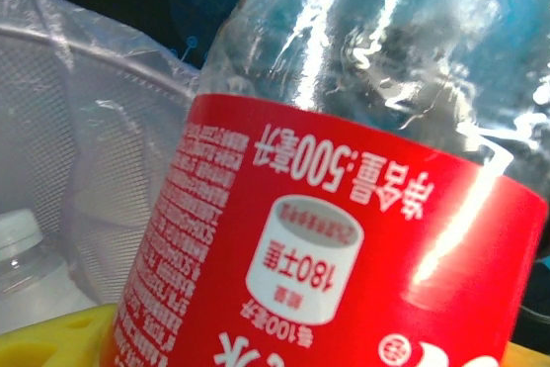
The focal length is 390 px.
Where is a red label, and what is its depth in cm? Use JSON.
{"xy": [330, 271], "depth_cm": 4.6}
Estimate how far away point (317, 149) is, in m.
0.048
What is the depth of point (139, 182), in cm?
24.2
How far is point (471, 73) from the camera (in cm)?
5.4
